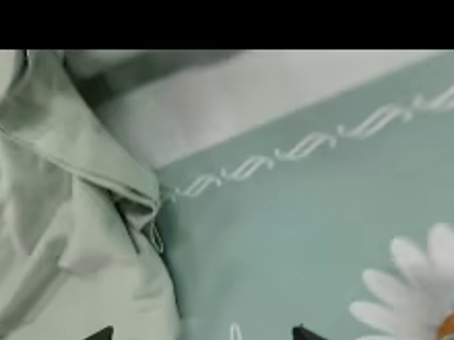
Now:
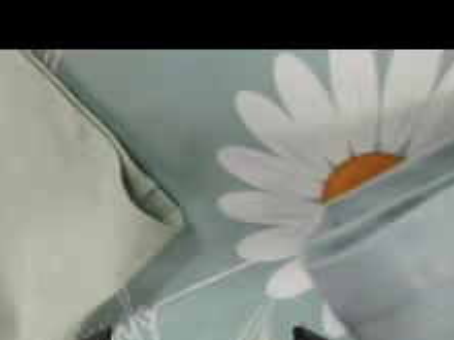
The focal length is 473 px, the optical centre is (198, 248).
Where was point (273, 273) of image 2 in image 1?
out of view
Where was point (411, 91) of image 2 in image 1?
out of view
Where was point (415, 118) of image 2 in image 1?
out of view
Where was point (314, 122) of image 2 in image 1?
[452, 274]
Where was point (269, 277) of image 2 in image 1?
out of view
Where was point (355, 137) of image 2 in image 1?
out of view
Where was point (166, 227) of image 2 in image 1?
moved
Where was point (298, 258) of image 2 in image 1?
out of view
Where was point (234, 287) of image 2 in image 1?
out of view
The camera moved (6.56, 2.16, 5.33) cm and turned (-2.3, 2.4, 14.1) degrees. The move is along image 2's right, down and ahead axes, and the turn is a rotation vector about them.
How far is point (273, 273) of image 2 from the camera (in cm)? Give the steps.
Match in image 1: out of view, so can't triangulate
Depth ≈ 21.8 cm
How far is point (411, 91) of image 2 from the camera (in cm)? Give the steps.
Match in image 1: out of view, so can't triangulate
Depth ≈ 16.1 cm
